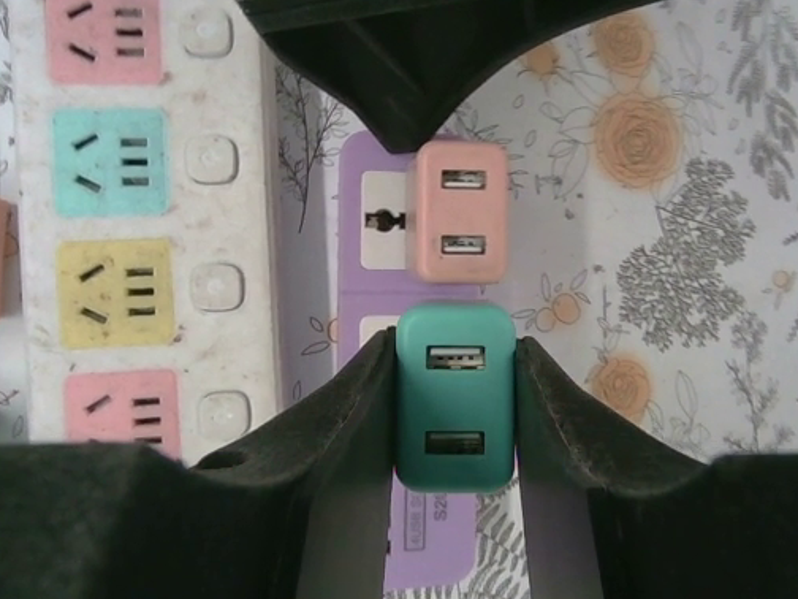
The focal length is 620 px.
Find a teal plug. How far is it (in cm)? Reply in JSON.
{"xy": [455, 414], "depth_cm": 13.1}
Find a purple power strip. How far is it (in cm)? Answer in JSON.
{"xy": [363, 192], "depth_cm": 21.3}
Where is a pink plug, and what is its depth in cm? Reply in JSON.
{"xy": [459, 211], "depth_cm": 17.2}
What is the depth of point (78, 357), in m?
0.196
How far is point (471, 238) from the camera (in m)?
0.174
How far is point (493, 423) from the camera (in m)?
0.131
